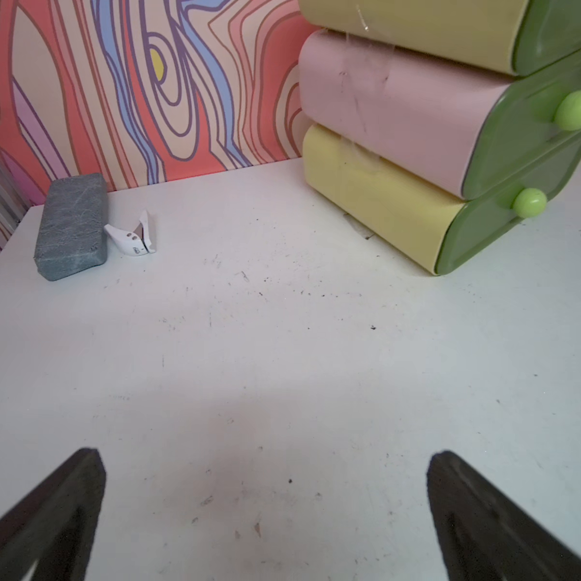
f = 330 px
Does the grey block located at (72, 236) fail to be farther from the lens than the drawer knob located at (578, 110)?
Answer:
no
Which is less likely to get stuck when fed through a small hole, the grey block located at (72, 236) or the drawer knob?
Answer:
the drawer knob
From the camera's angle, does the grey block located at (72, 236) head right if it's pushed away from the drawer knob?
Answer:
no
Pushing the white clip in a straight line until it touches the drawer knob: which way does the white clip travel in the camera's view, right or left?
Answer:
right
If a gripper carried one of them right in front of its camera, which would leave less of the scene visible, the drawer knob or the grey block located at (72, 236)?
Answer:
the grey block
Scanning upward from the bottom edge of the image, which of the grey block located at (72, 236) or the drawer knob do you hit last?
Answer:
the drawer knob
